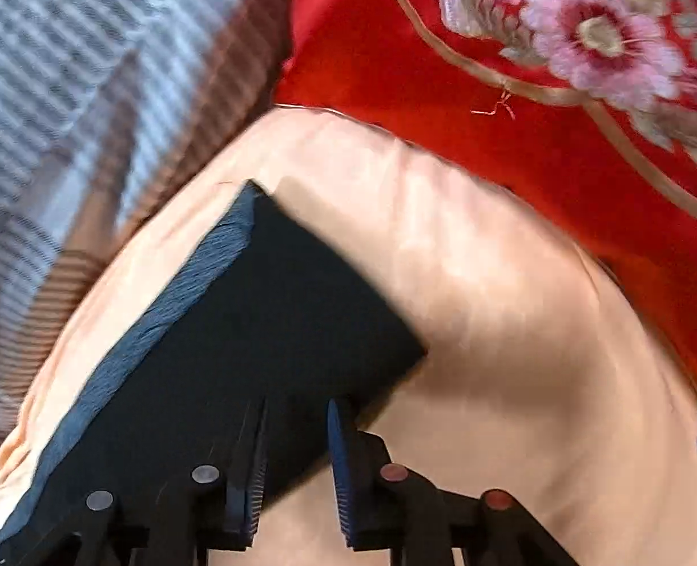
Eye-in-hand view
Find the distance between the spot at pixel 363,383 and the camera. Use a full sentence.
The camera sees the spot at pixel 363,383 at a depth of 5.8 in.
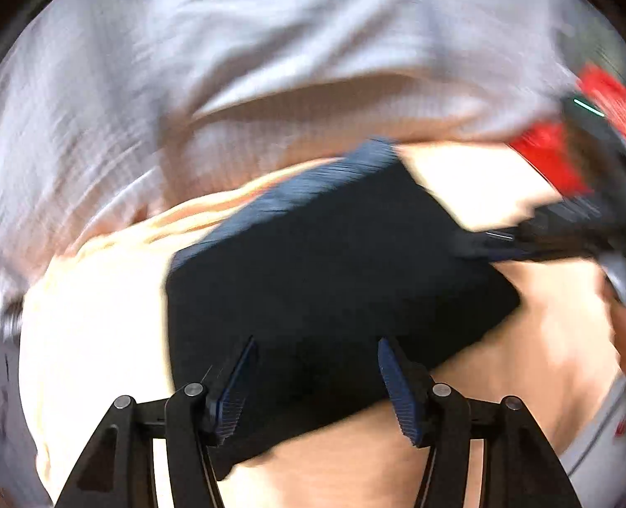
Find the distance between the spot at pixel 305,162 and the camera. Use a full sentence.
The camera sees the spot at pixel 305,162 at a depth of 13.3 in.
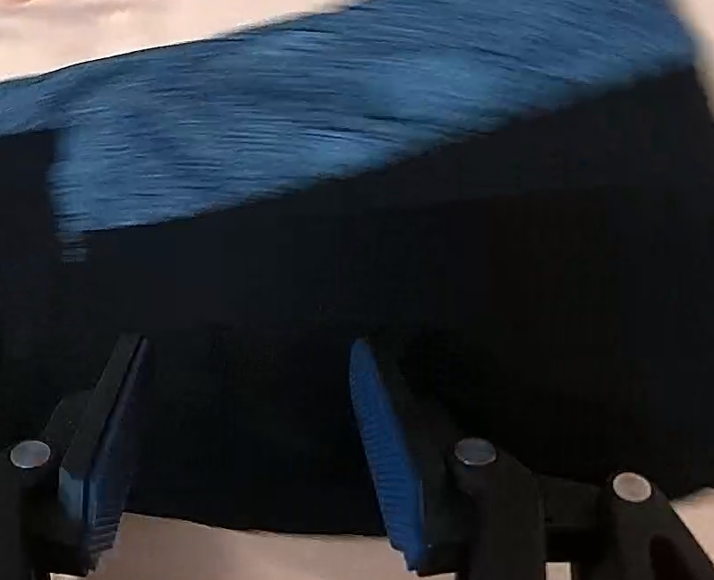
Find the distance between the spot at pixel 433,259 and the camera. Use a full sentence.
The camera sees the spot at pixel 433,259 at a depth of 6.6 in.
